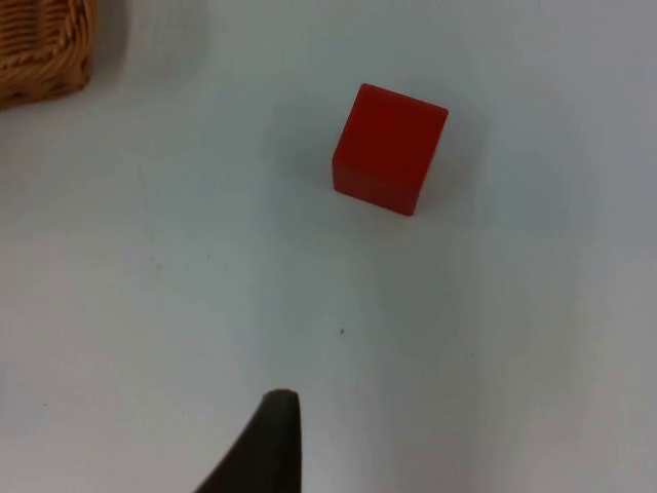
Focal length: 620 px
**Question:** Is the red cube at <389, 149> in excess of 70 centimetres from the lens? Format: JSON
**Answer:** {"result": false}

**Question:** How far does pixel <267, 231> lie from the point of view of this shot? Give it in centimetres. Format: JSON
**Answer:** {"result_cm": 37.1}

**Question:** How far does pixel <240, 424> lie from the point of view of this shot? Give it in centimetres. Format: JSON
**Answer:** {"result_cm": 34.3}

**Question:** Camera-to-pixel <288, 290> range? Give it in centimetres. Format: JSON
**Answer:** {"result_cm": 36.2}

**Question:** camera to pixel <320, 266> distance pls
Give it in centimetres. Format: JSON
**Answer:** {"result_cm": 36.5}

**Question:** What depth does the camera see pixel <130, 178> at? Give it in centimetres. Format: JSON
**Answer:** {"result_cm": 38.2}

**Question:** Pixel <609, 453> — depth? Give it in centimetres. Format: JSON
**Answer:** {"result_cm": 33.3}

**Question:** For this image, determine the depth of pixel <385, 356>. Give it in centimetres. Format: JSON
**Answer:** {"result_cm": 35.0}

